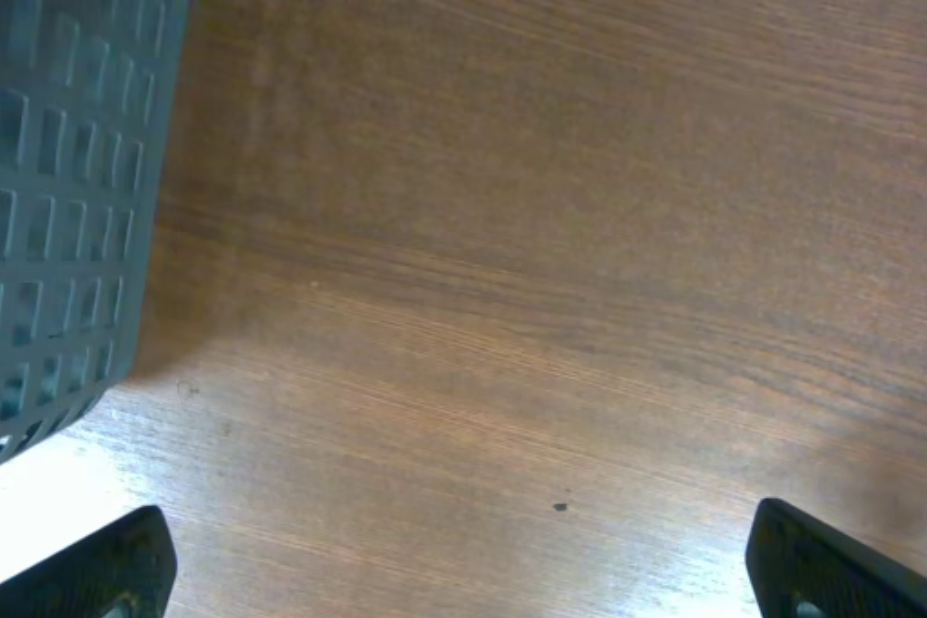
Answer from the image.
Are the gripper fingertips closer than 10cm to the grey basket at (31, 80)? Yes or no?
No.

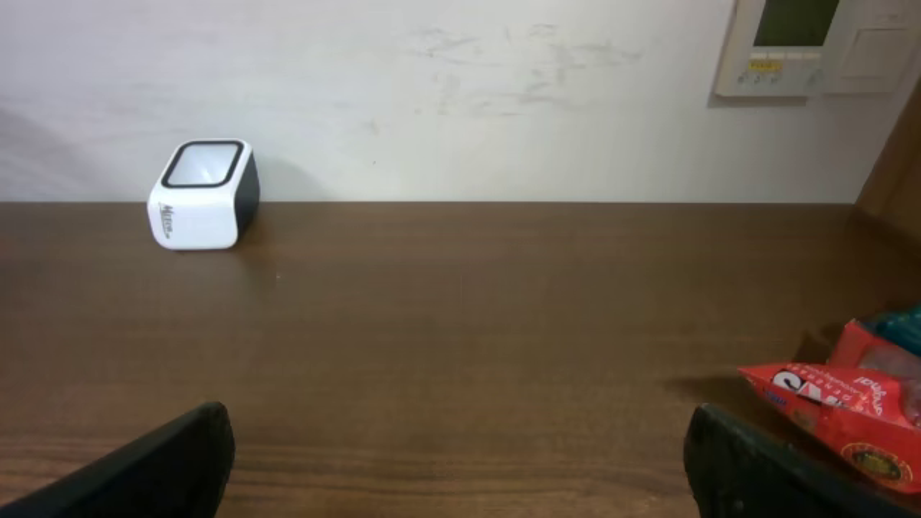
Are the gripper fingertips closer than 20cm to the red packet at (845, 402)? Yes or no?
No.

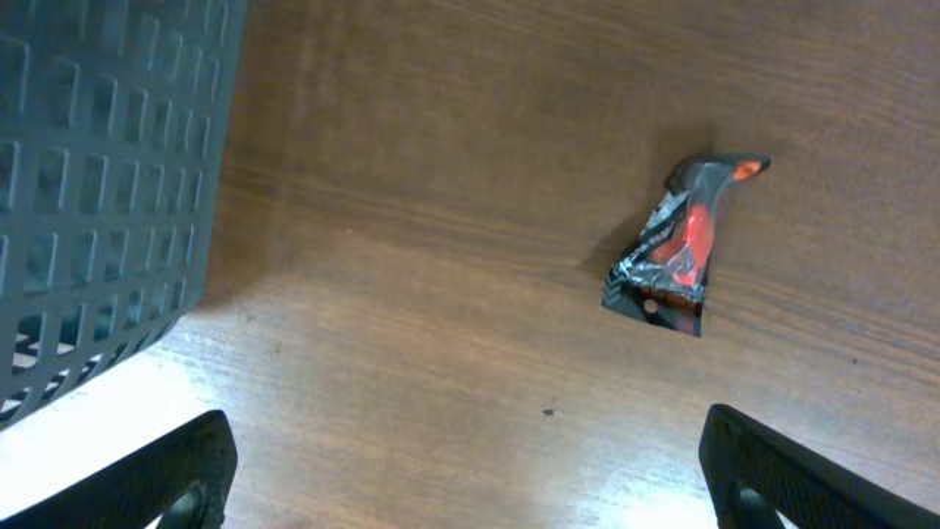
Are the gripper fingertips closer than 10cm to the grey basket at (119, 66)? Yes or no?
No.

